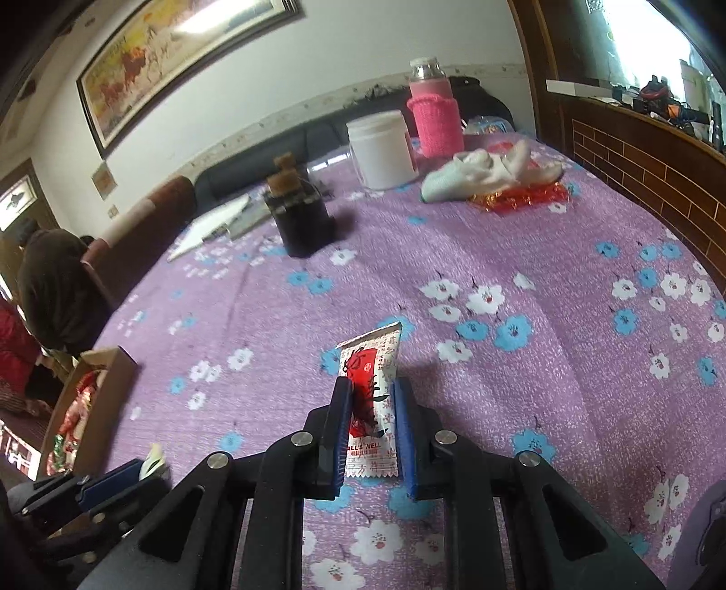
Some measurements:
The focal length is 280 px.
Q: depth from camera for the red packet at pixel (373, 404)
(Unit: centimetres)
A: 11.5 centimetres
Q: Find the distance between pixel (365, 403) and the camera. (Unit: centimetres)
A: 11.7 centimetres
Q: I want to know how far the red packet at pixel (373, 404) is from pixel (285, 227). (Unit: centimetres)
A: 21.8 centimetres
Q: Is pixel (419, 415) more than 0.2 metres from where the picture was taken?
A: No
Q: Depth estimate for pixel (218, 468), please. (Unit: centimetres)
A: 6.0 centimetres
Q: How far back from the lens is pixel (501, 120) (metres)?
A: 0.828 metres
